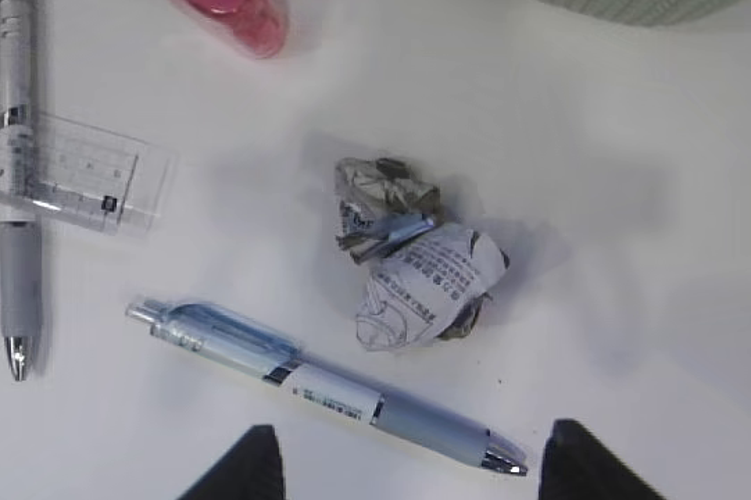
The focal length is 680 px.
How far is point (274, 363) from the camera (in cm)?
23.5
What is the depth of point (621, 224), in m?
0.237
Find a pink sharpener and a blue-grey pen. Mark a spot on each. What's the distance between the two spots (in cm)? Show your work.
Pink sharpener: at (251, 18), depth ~ 21.6 cm
Blue-grey pen: at (208, 331), depth ~ 23.7 cm
Gap in the image plane ~ 10.1 cm
Depth gap = 23.7 - 21.6 = 2.1 cm
Straight-line distance = sqrt(gap in the image plane**2 + depth gap**2) = sqrt(10.1**2 + 2.1**2) = 10.3 cm
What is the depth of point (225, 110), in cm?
24.5
